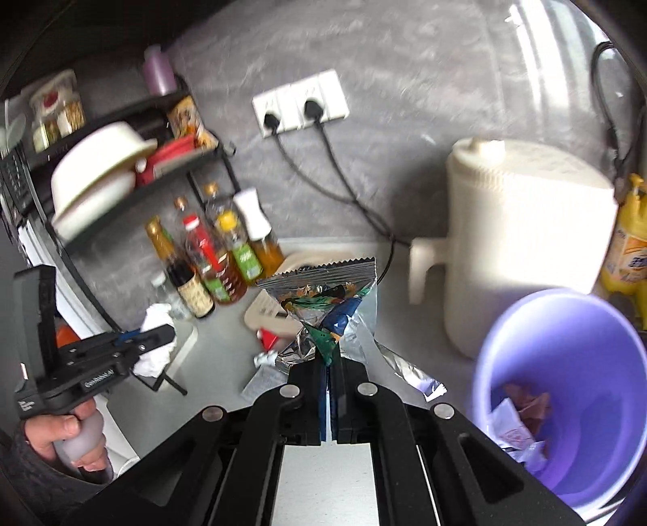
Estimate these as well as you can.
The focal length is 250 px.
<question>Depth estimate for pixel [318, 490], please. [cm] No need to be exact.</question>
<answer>Its depth is about 21 cm.</answer>
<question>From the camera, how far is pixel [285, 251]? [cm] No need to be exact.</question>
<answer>Maybe 60 cm.</answer>
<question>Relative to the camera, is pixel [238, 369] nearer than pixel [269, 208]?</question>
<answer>Yes.</answer>
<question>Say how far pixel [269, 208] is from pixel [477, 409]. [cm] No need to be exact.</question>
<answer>Somewhere around 55 cm.</answer>
